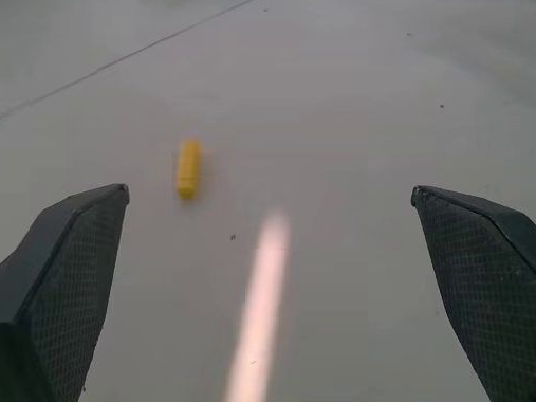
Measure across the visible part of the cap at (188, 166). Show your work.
Real size ~ 3.4 cm
Opposite edges: (187, 199), (189, 139)
Apparent size = sqrt((189 - 187)**2 + (199 - 139)**2) = 60 px
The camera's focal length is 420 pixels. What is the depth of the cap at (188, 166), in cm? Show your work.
Distance = focal length * real size / apparent size = 420 * 3.4 / 60 = 23.8 cm
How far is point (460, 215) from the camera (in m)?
0.083
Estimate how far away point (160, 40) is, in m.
0.335
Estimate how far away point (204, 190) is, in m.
0.231
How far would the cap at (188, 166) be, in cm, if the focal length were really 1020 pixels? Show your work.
Distance = focal length * real size / apparent size = 1020 * 3.4 / 60 = 57.8 cm
